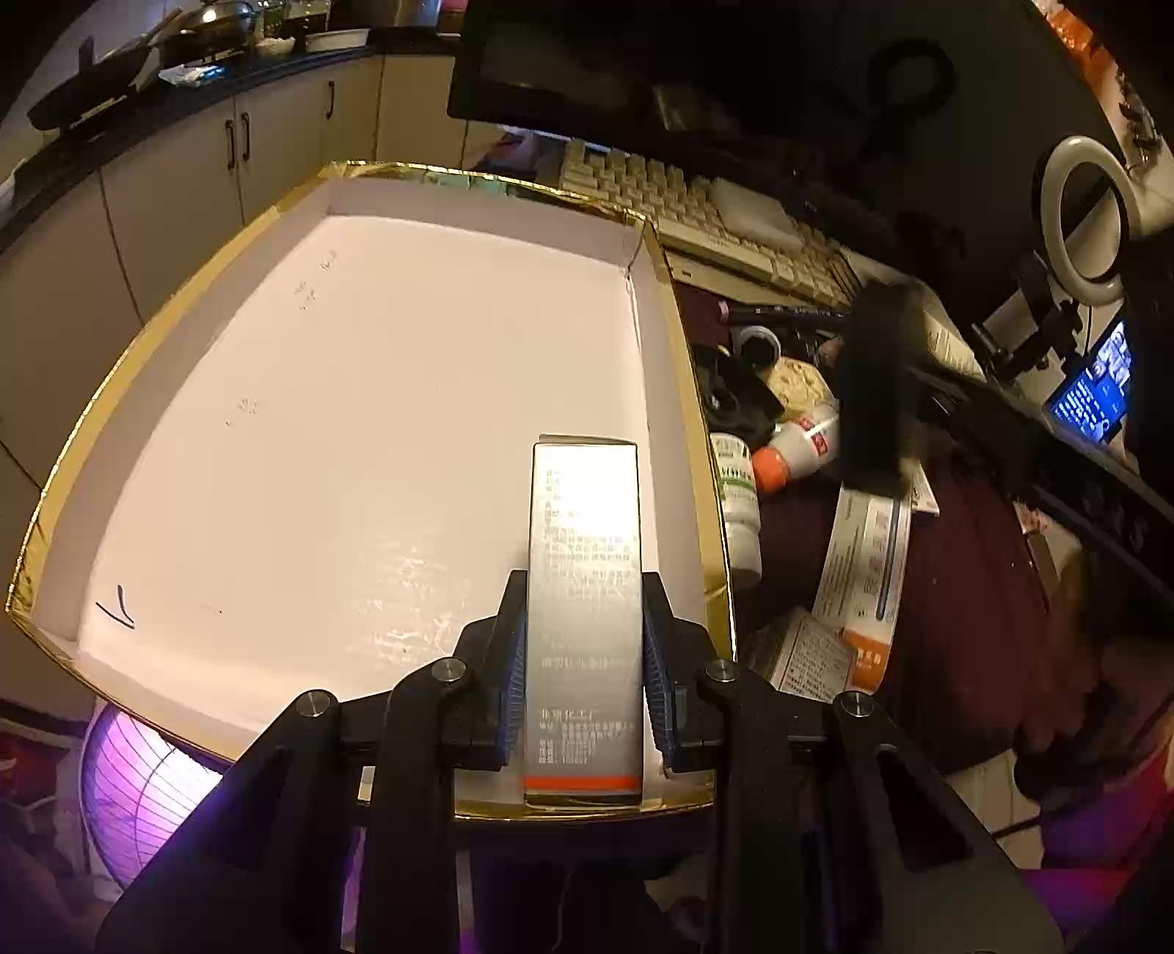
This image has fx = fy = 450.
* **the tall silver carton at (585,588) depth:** 10.3 centimetres
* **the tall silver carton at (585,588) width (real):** 2.7 centimetres
